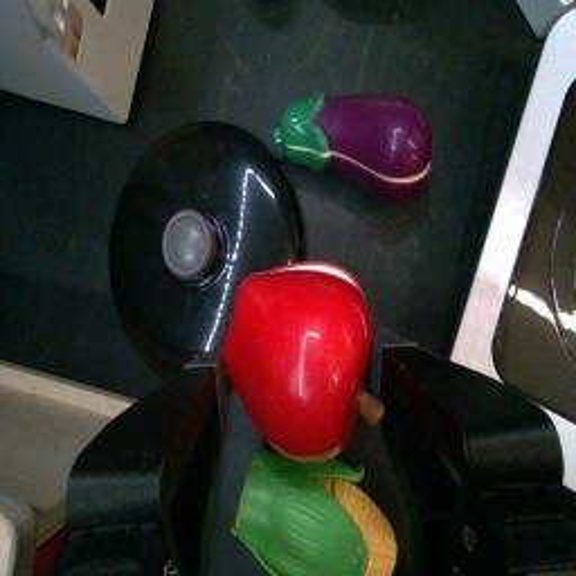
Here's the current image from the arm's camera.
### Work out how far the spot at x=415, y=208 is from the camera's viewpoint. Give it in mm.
168 millimetres

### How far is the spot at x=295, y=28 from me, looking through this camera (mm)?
177 millimetres

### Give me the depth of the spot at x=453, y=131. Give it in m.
0.167 metres

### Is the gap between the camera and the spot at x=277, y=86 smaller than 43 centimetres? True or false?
true

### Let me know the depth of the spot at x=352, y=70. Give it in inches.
6.8 inches

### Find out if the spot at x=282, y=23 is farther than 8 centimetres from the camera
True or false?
true

